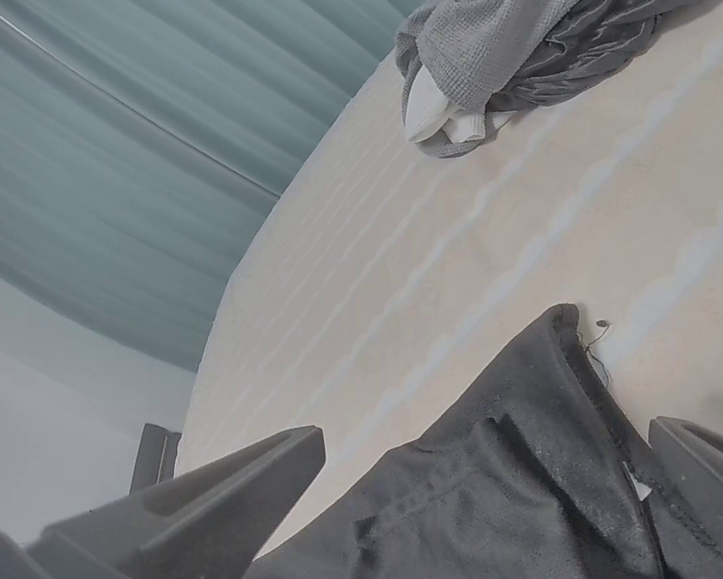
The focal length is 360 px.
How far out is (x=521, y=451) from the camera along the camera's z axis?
143mm

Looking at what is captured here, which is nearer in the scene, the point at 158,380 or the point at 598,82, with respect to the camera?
the point at 598,82

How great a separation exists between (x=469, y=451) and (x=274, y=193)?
1.720 meters

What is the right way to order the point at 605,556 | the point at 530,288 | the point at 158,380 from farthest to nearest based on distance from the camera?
the point at 158,380, the point at 530,288, the point at 605,556

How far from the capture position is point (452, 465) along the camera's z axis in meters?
0.176

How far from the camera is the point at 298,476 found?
0.302 ft

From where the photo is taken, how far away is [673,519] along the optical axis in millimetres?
79

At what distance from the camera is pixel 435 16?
0.219 meters

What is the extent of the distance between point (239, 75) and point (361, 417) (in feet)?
5.087

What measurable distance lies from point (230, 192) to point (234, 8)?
814 mm

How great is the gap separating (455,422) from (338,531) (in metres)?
0.133

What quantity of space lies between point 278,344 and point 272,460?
1.615 ft

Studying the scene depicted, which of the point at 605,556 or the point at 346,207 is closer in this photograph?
the point at 605,556

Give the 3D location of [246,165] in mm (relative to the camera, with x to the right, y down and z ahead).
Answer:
(-553, -551, 1633)

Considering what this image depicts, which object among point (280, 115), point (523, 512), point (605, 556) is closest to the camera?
point (605, 556)

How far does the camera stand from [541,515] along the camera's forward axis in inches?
4.85

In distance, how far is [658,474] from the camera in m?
0.089

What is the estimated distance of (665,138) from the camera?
127mm

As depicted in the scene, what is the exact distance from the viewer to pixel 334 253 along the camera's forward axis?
499 mm

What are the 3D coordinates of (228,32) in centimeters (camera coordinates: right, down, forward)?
(-60.4, -98.6, 124.4)

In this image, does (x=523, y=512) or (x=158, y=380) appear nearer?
(x=523, y=512)

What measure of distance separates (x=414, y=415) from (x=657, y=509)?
0.499 feet

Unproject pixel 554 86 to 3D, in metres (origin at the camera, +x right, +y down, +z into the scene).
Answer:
(0.129, -0.145, 0.202)
